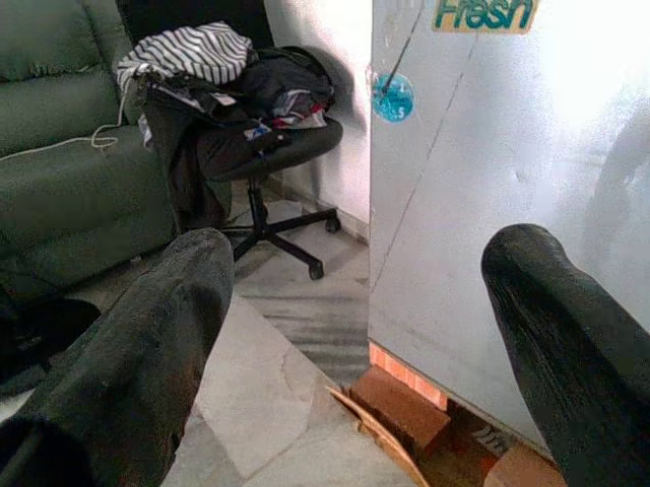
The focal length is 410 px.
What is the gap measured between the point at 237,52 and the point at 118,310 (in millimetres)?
1205

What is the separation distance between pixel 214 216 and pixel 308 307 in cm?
37.5

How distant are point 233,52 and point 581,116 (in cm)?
97.5

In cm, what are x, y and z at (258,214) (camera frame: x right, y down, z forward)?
(-22.4, -8.5, 138.8)

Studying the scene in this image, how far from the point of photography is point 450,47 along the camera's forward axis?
1.511 feet

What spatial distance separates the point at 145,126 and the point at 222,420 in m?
0.767

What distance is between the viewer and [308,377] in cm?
99.8

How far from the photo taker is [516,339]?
0.085m

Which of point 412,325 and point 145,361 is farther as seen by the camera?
point 412,325

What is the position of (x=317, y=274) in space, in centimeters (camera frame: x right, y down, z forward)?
(-2.4, 10.8, 128.8)

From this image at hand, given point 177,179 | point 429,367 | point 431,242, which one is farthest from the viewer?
point 177,179

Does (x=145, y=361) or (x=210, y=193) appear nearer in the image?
(x=145, y=361)

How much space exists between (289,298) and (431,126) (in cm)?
82.4

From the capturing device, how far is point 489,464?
2.567 feet

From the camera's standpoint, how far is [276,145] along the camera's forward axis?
3.533ft

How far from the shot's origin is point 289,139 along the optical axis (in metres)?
1.103

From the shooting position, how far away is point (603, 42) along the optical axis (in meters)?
0.363

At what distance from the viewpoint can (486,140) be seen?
475 millimetres

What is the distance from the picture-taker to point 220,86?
109.4cm

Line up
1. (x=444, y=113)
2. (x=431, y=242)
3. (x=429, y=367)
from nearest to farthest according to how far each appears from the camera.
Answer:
1. (x=444, y=113)
2. (x=431, y=242)
3. (x=429, y=367)

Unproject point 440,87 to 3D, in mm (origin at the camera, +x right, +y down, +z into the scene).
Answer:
(137, -182, 490)

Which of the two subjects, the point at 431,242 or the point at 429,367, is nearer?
the point at 431,242

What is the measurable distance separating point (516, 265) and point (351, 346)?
102.2 centimetres
